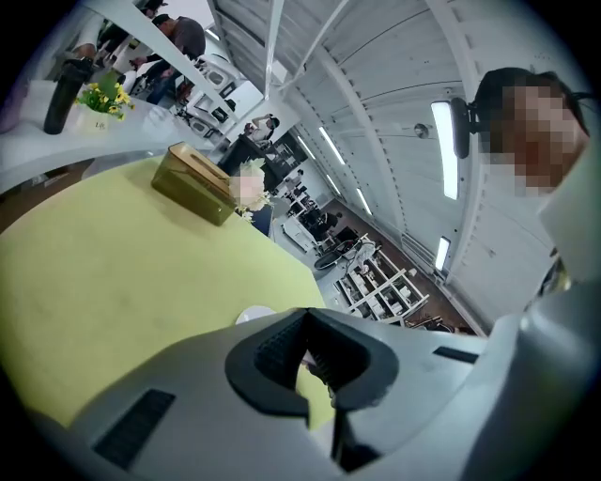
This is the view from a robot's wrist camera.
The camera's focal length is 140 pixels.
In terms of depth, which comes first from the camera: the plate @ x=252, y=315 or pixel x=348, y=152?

The plate @ x=252, y=315.

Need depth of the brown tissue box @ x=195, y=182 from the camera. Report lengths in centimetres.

25.7 centimetres.

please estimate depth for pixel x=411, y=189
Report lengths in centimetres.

252.1 centimetres.

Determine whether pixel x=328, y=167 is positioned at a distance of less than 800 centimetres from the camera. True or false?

True.

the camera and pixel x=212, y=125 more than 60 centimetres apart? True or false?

True.

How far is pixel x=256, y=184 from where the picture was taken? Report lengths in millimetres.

314 millimetres.

